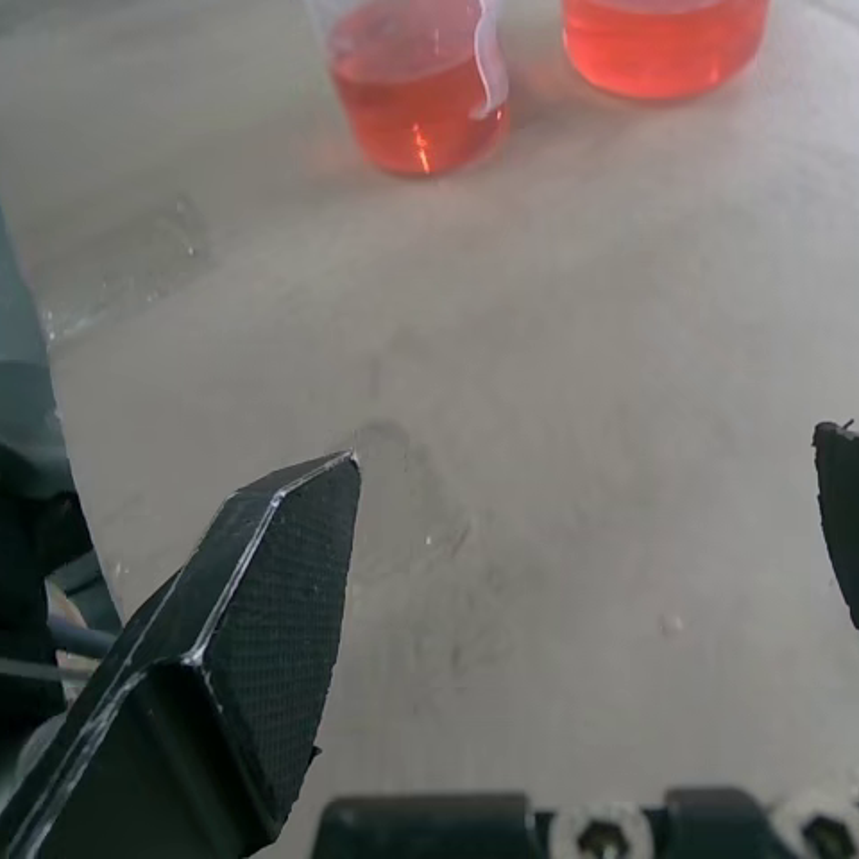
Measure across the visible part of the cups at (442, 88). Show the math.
True size ≈ 6.2 cm
Opposite edges: (337, 88), (505, 88)
Apparent size = 505 - 337 = 168 px
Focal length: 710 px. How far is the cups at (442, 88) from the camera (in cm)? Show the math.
Distance = focal length * true size / apparent size = 710 * 6.2 / 168 = 26.2 cm
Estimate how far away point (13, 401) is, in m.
0.397
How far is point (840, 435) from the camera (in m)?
0.096
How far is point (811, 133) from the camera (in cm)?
26.8
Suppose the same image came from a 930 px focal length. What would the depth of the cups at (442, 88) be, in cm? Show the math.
Distance = focal length * true size / apparent size = 930 * 6.2 / 168 = 34.3 cm
